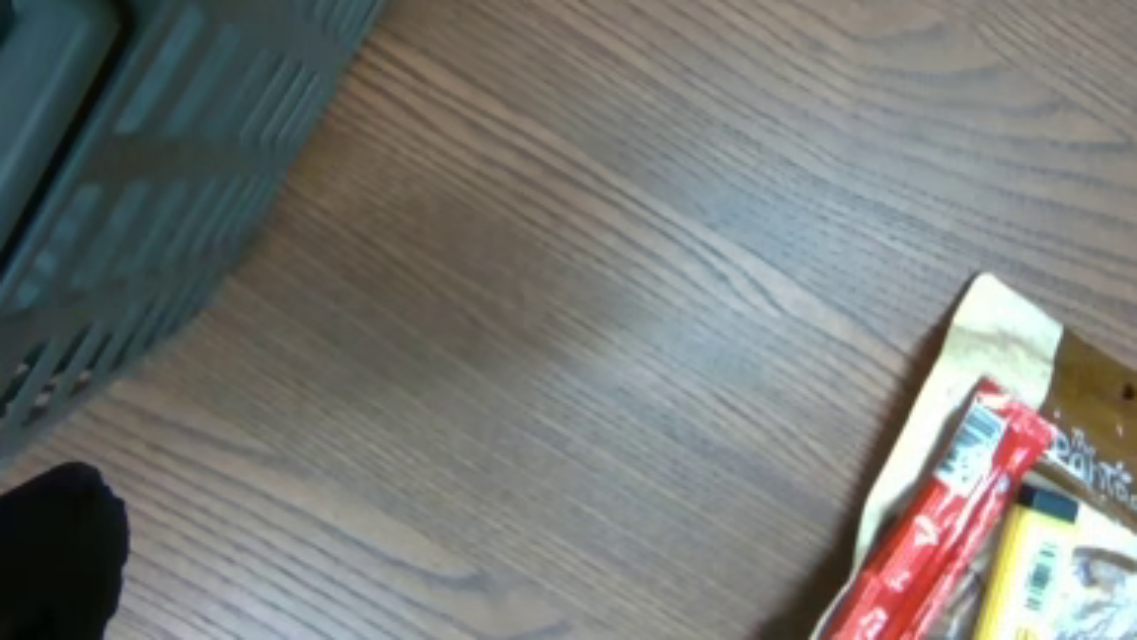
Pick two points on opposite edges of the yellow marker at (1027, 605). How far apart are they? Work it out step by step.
Real span ≈ 2.8 cm
Edge pixels: (987, 593), (1055, 614)
Span in pixels = sqrt((1055 - 987)^2 + (614 - 593)^2) = 71 px
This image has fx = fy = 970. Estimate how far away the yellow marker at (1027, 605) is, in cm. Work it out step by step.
Distance = focal length * real span / span in pixels = 970 * 2.8 / 71 = 38.3 cm
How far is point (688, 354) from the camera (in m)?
0.387
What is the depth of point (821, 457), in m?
0.391
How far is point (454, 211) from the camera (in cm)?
38.2
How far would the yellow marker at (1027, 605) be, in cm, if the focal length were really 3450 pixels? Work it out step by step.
Distance = focal length * real span / span in pixels = 3450 * 2.8 / 71 = 136.1 cm
